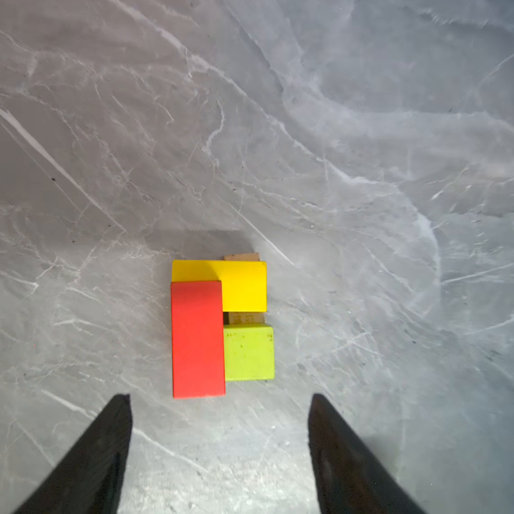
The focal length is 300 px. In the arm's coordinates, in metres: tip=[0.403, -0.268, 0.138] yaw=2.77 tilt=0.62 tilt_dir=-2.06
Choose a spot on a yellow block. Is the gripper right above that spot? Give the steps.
Yellow block: at (240, 275)
Spot straight below the gripper: (205, 357)
Gap right in the picture ≈ 0.022 m
Gap up in the picture ≈ 0.044 m
Picture right, in the arm's axes = (cos(yaw), sin(yaw)) = (cos(2.77), sin(2.77)) = (-0.932, 0.363)
Picture up, in the arm's axes = (-sin(yaw), cos(yaw)) = (-0.363, -0.932)
Move = gap right × picture right + gap up × picture up = 0.022 × (-0.932, 0.363) + 0.044 × (-0.363, -0.932) = (-0.036, -0.033) m
Goal = tip + move = (0.403, -0.268) + (-0.036, -0.033) = (0.367, -0.301) m
Length of the move = √((-0.036)² + (-0.033)²) = 0.049 m
Lined up (within 0.02 m)? 0.049 ≥ 0.02, so no
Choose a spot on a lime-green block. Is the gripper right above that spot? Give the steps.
Lime-green block: at (249, 339)
Spot straight below the gripper: (205, 357)
Gap right in the picture ≈ 0.028 m
Gap up in the picture ≈ 0.006 m
Picture right, in the arm's axes = (cos(yaw), sin(yaw)) = (cos(2.77), sin(2.77)) = (-0.932, 0.363)
Picture up, in the arm's axes = (-sin(yaw), cos(yaw)) = (-0.363, -0.932)
Move = gap right × picture right + gap up × picture up = 0.028 × (-0.932, 0.363) + 0.006 × (-0.363, -0.932) = (-0.028, 0.005) m
Goal = tip + move = (0.403, -0.268) + (-0.028, 0.005) = (0.375, -0.263) m
Length of the move = √((-0.028)² + 0.005²) = 0.028 m
Lined up (within 0.02 m)? 0.028 ≥ 0.02, so no
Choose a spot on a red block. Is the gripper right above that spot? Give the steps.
Red block: at (195, 298)
Spot straight below the gripper: (205, 357)
Gap right in the picture ≈ -0.006 m
Gap up in the picture ≈ 0.031 m
Picture right, in the arm's axes = (cos(yaw), sin(yaw)) = (cos(2.77), sin(2.77)) = (-0.932, 0.363)
Picture up, in the arm's axes = (-sin(yaw), cos(yaw)) = (-0.363, -0.932)
Move = gap right × picture right + gap up × picture up = -0.006 × (-0.932, 0.363) + 0.031 × (-0.363, -0.932) = (-0.006, -0.031) m
Goal = tip + move = (0.403, -0.268) + (-0.006, -0.031) = (0.397, -0.299) m
Length of the move = √((-0.006)² + (-0.031)²) = 0.032 m
Lined up (within 0.02 m)? 0.032 ≥ 0.02, so no
